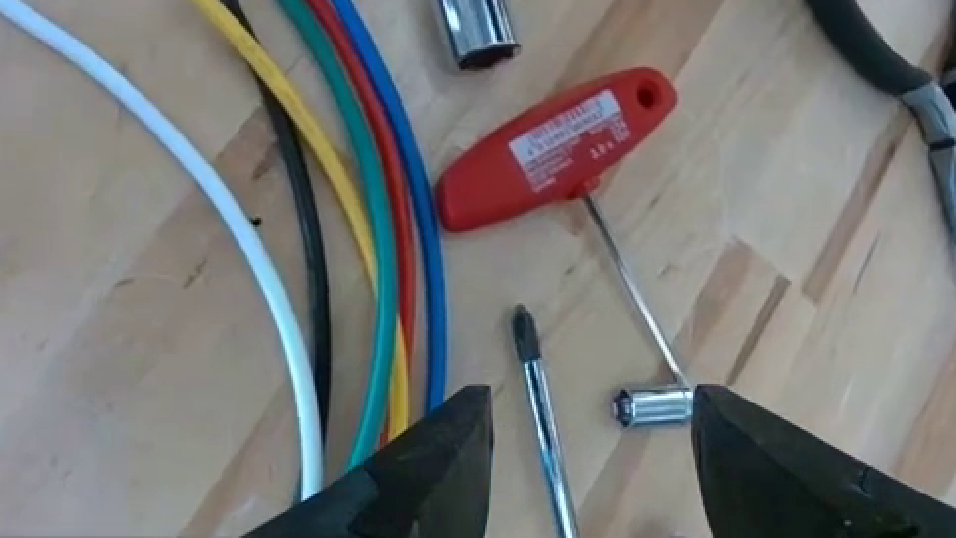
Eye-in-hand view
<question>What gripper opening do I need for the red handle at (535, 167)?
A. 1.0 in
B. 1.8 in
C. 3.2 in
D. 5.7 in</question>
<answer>A.</answer>
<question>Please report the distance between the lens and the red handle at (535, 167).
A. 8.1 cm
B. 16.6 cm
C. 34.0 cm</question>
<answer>B.</answer>
